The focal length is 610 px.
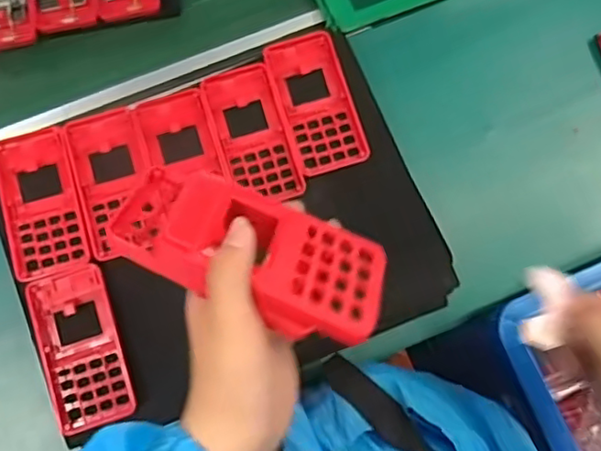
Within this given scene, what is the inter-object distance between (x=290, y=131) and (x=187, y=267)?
23.9 centimetres

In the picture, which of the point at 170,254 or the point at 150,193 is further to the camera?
the point at 150,193

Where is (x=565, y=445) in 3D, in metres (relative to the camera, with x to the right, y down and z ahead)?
(0.204, 0.169, 0.510)

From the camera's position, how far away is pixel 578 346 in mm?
422

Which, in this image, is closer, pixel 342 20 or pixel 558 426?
pixel 558 426

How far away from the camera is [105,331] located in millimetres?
496

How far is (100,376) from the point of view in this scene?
49.3 cm

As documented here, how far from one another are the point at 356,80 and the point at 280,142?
0.092 meters

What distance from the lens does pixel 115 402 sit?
0.490 m

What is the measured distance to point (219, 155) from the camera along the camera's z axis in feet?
1.696

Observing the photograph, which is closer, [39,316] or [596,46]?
[39,316]

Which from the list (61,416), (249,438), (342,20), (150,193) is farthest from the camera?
(342,20)

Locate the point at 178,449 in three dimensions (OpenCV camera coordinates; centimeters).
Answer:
(-6.2, 11.2, 31.3)

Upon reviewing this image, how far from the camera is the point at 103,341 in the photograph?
49.7cm

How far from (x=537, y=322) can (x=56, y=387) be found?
14.35 inches

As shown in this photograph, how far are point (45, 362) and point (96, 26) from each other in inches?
12.61

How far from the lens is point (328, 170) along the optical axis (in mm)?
533

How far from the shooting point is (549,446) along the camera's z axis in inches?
20.43

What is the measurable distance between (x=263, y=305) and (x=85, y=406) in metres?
0.251

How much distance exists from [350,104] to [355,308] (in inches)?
10.07

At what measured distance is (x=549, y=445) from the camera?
519 mm

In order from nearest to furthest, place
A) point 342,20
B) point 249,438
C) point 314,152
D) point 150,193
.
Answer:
point 249,438, point 150,193, point 314,152, point 342,20

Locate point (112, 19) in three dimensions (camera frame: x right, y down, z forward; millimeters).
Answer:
(-187, -204, 577)
